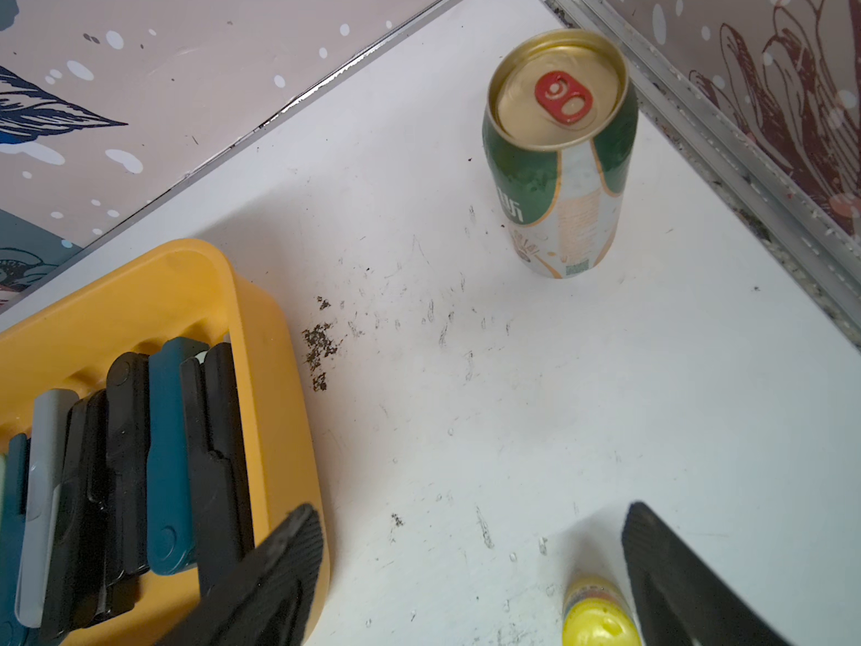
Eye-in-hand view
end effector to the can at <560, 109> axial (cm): 9.7
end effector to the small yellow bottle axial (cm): 2.5
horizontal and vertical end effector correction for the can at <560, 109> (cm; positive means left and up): (-3.2, +8.8)
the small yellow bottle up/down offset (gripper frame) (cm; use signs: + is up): -9.8
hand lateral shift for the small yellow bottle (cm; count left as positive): -5.3
